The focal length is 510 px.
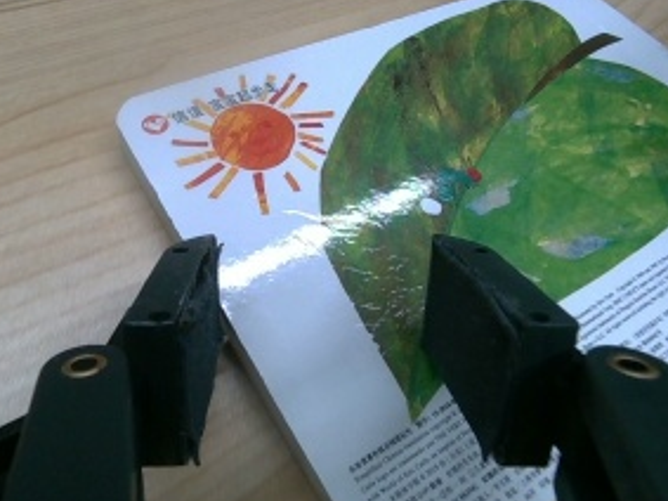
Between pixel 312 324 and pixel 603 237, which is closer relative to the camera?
pixel 312 324

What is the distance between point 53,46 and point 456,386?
15.0 cm

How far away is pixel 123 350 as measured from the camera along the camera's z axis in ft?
0.215

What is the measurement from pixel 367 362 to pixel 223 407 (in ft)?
0.104

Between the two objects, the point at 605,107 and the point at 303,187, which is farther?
the point at 605,107

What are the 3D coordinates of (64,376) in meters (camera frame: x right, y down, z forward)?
(-0.034, 0.016, 0.061)

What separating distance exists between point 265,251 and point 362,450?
1.59 inches

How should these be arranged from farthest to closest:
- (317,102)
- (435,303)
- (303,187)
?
1. (317,102)
2. (303,187)
3. (435,303)

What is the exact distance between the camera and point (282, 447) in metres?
0.098

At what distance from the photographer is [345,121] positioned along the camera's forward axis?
13.2 cm

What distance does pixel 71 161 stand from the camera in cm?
12.8

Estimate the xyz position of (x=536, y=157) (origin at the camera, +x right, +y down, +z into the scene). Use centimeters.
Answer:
(5.2, -2.4, 13.8)

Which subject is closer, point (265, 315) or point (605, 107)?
point (265, 315)

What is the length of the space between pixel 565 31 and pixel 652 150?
56mm

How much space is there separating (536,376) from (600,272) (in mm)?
57

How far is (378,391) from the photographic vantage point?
92mm

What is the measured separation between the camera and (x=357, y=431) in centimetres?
8.8

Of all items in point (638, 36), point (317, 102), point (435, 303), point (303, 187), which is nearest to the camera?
point (435, 303)

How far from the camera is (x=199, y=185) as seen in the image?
107 millimetres

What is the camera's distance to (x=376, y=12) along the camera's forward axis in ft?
0.632

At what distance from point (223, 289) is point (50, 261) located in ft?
0.158

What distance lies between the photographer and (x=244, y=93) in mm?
131

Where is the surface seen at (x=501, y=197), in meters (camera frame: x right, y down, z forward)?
(0.039, -0.012, 0.125)
